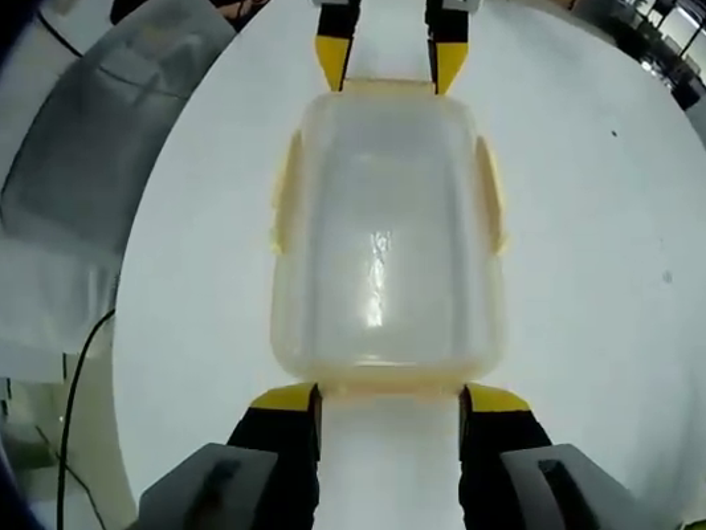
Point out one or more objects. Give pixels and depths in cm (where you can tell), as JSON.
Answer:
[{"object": "yellow side latches", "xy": [489, 192]}, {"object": "container", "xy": [383, 239], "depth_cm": 18.6}]

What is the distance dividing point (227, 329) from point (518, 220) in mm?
247

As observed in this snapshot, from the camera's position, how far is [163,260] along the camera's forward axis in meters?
0.215

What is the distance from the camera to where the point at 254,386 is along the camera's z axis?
0.180 m

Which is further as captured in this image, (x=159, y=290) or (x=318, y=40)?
(x=159, y=290)

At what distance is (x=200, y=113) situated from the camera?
270 millimetres

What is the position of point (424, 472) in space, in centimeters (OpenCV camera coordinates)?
(4.6, 14.7, 15.3)

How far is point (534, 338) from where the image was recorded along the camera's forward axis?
0.173 meters

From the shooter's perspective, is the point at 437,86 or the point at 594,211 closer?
the point at 437,86

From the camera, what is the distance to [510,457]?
0.052m

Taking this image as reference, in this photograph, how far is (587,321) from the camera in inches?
6.73

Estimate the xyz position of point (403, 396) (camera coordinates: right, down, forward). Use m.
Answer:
(0.032, 0.089, 0.172)

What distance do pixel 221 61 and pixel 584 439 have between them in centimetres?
62.9

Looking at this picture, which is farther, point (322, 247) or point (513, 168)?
point (513, 168)

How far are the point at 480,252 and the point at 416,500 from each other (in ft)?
0.630

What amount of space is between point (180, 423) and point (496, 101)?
1.444 ft

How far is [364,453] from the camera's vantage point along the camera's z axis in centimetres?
16.2

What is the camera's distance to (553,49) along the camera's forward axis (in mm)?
292
